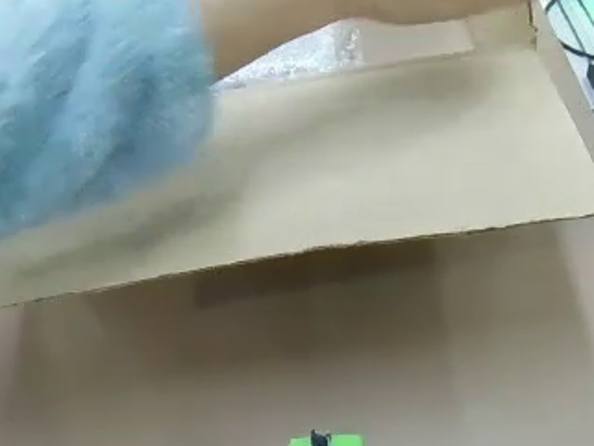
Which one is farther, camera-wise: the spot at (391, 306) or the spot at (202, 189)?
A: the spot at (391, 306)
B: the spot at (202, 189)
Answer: A
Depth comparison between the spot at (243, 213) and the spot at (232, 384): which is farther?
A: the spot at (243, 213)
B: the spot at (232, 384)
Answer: B
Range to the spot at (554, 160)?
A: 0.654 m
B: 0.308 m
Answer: B
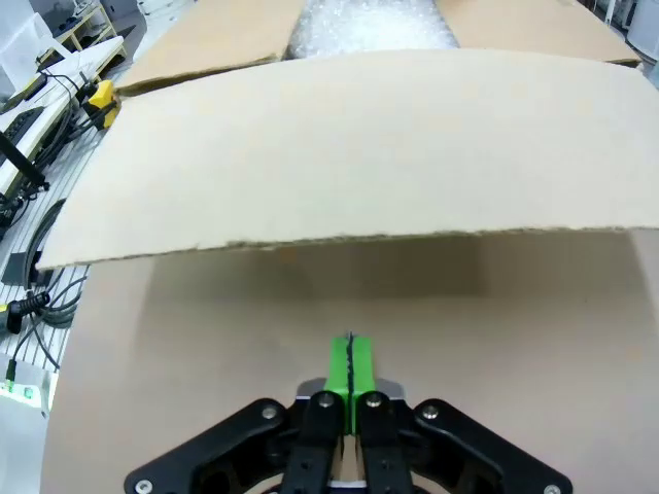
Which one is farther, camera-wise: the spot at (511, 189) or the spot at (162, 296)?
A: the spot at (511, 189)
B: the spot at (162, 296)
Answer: B
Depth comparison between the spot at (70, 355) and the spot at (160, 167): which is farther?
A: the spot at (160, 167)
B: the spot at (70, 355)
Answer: B
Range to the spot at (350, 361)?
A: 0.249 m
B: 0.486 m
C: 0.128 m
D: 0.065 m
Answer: C
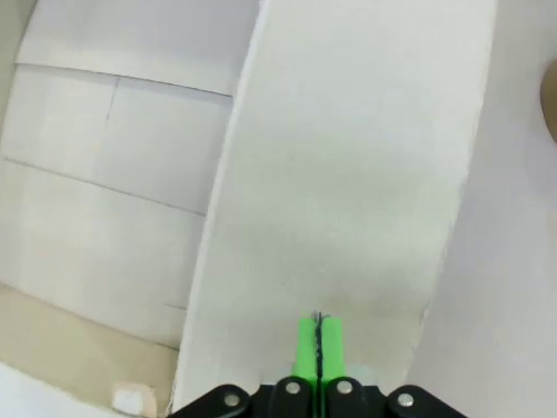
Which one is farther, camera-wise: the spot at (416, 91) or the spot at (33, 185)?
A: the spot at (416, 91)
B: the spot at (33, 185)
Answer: B
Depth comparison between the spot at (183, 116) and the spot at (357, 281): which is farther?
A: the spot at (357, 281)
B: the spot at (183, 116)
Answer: B
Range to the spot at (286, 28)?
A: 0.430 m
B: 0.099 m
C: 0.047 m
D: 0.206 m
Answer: D
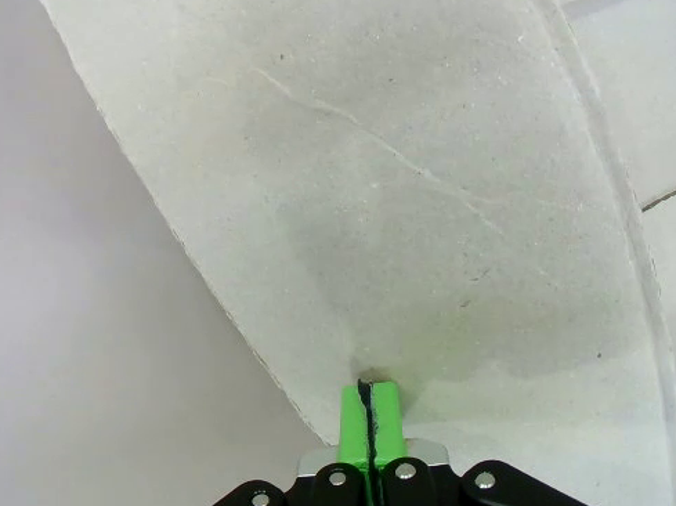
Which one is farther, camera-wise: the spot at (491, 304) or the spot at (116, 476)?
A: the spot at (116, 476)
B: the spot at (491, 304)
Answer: A
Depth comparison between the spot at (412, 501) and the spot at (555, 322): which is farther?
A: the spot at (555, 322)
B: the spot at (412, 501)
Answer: A
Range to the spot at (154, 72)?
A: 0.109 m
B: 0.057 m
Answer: A
